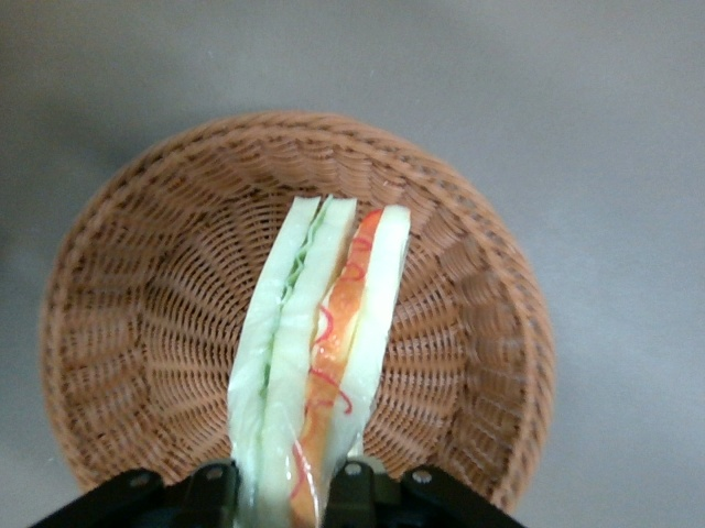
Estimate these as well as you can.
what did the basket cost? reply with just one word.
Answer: unknown
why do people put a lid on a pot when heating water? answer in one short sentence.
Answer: a lid keeps the heat in so the water boils faster.
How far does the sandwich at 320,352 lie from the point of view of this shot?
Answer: 124 millimetres
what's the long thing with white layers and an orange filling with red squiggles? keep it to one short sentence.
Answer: it looks like a wrapped sandwich.
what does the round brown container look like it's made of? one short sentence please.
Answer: it looks like woven wicker or rattan.
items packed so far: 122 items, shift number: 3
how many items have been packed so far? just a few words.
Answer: 122 items
